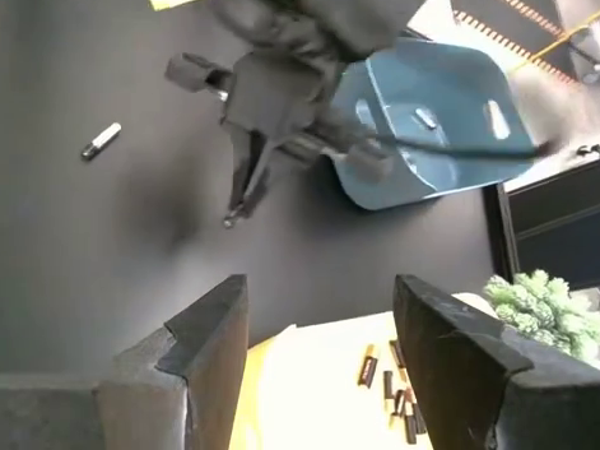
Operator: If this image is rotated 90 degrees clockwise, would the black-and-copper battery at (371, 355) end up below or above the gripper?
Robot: below
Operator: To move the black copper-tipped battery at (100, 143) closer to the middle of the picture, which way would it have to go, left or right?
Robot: right
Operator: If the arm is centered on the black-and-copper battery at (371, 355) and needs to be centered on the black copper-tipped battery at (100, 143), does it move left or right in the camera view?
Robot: left
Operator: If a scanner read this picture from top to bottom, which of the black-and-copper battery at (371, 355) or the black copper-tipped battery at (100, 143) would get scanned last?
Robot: the black-and-copper battery
